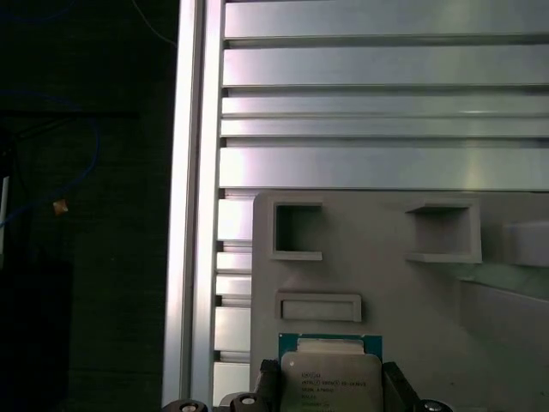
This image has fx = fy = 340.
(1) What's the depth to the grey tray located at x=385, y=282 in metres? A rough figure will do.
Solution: Close to 0.23 m.
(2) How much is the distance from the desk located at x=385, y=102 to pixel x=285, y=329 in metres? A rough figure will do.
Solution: About 0.18 m, straight-line.
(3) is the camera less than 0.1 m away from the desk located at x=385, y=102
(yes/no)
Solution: no
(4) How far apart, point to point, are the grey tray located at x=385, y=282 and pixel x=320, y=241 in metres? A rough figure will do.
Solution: Roughly 0.05 m.
